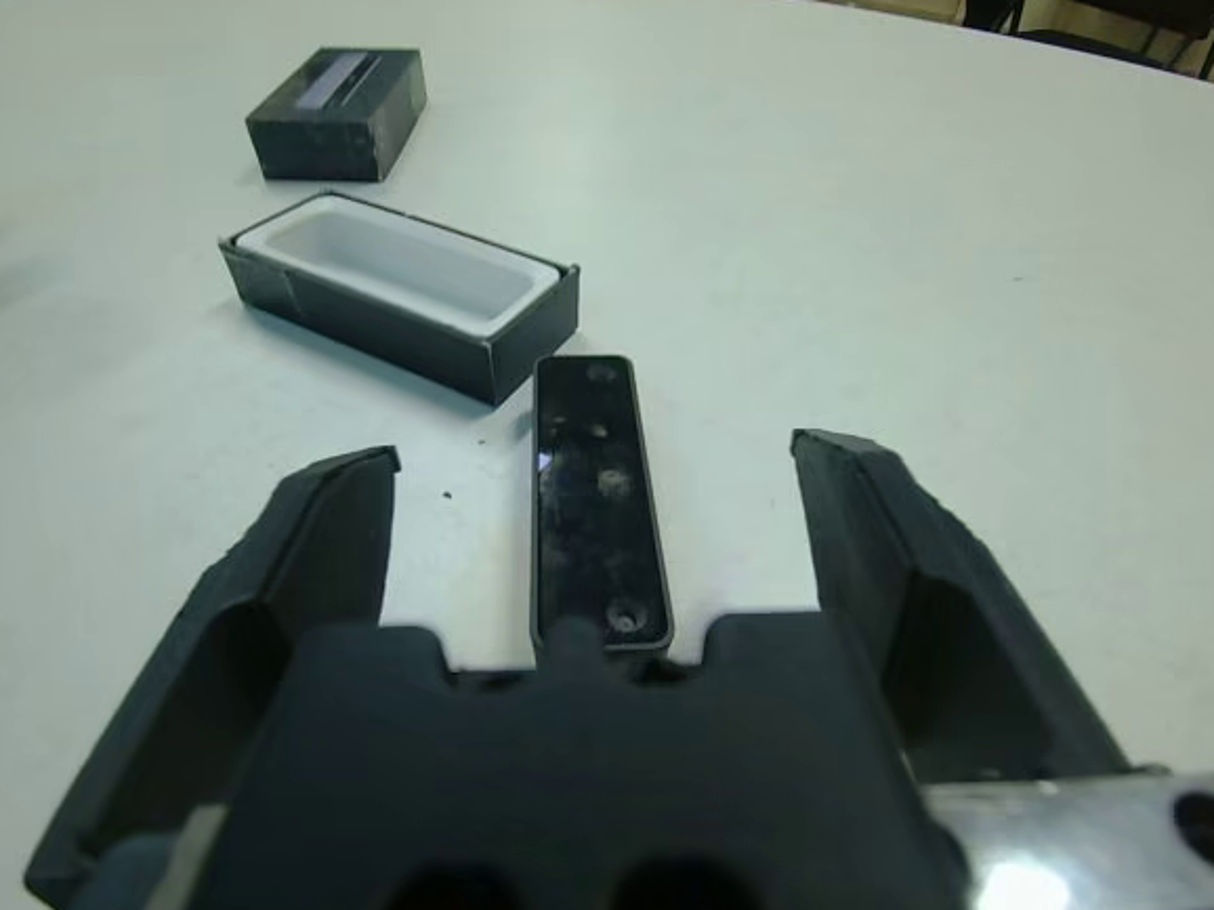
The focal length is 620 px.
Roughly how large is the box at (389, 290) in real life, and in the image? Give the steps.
Physical size ≈ 11.1 cm
Endpoints: (227, 239), (561, 344)
Size in the image = √((561 - 227)² + (344 - 239)²) = 350 px
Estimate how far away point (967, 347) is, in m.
0.20
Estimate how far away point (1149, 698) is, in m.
0.13
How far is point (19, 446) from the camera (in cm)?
16.4
